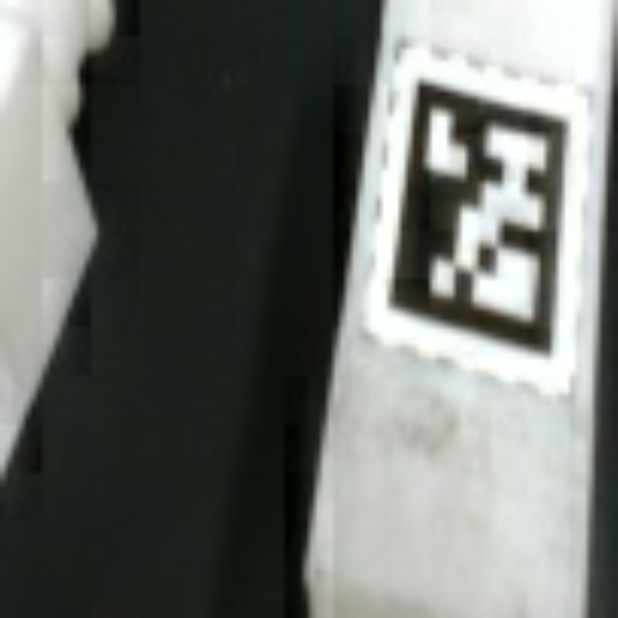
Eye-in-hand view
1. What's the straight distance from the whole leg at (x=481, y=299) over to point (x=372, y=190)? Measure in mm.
16
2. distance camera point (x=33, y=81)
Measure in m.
0.132
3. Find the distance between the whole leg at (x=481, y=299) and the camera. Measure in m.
0.113
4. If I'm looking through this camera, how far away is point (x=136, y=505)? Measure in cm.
14.2
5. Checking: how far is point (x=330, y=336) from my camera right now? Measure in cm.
14.8
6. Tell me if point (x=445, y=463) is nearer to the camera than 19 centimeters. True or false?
true
